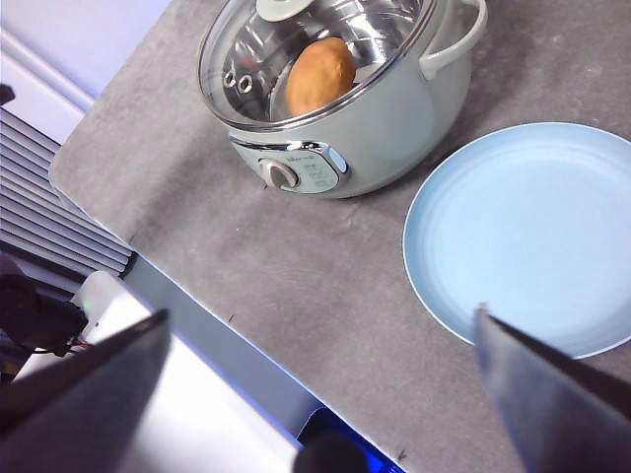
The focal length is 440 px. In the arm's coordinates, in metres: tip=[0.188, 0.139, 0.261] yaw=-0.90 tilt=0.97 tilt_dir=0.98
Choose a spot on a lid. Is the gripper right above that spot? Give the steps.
Lid: pixel (250, 51)
Spot straight below the gripper: (456, 431)
Error right in the picture ~ -0.144 m
Error up in the picture ~ 0.363 m
Picture right, in the arm's axes = (cos(yaw), sin(yaw)) = (cos(-0.90), sin(-0.90)) = (0.622, -0.783)
Picture up, in the arm's axes = (-sin(yaw), cos(yaw)) = (0.783, 0.622)
Move = error right * picture right + error up * picture up = -0.144 * (0.622, -0.783) + 0.363 * (0.783, 0.622) = (0.195, 0.339) m
New position = tip + move = (0.188, 0.139) + (0.195, 0.339) = (0.383, 0.478) m
Length of the move = sqrt(0.195**2 + 0.339**2) = 0.391 m
Lined up (within 0.02 m)? 0.391 >= 0.02, so no
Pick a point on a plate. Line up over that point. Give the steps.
Plate: pixel (518, 226)
Spot straight below the gripper: (456, 431)
Error right in the picture ~ 0.075 m
Error up in the picture ~ 0.154 m
Picture right, in the arm's axes = (cos(yaw), sin(yaw)) = (cos(-0.90), sin(-0.90)) = (0.622, -0.783)
Picture up, in the arm's axes = (-sin(yaw), cos(yaw)) = (0.783, 0.622)
Move = error right * picture right + error up * picture up = 0.075 * (0.622, -0.783) + 0.154 * (0.783, 0.622) = (0.167, 0.037) m
New position = tip + move = (0.188, 0.139) + (0.167, 0.037) = (0.355, 0.176) m
Length of the move = sqrt(0.167**2 + 0.037**2) = 0.171 m
Already lined up (within 0.02 m)? 0.171 >= 0.02, so no
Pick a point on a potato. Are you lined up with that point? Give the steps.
Potato: pixel (322, 71)
Spot straight below the gripper: (456, 431)
Error right in the picture ~ -0.063 m
Error up in the picture ~ 0.300 m
Picture right, in the arm's axes = (cos(yaw), sin(yaw)) = (cos(-0.90), sin(-0.90)) = (0.622, -0.783)
Picture up, in the arm's axes = (-sin(yaw), cos(yaw)) = (0.783, 0.622)
Move = error right * picture right + error up * picture up = -0.063 * (0.622, -0.783) + 0.300 * (0.783, 0.622) = (0.196, 0.236) m
New position = tip + move = (0.188, 0.139) + (0.196, 0.236) = (0.384, 0.375) m
Length of the move = sqrt(0.196**2 + 0.236**2) = 0.307 m
Lined up (within 0.02 m)? 0.307 >= 0.02, so no
